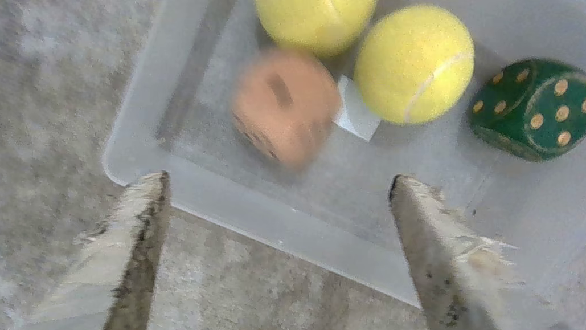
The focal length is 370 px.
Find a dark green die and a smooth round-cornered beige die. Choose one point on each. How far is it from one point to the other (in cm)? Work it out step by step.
Dark green die: at (535, 106), depth ≈ 23.0 cm
Smooth round-cornered beige die: at (287, 100), depth ≈ 22.3 cm
Offset across the image ≈ 16.0 cm
Depth offset = 23.0 − 22.3 = 0.7 cm
Total distance = √(offset across the image² + depth offset²) = √(16.0² + 0.7²) = 16.0 cm
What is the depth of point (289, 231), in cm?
25.6
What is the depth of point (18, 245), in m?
0.285
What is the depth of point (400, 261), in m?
0.302
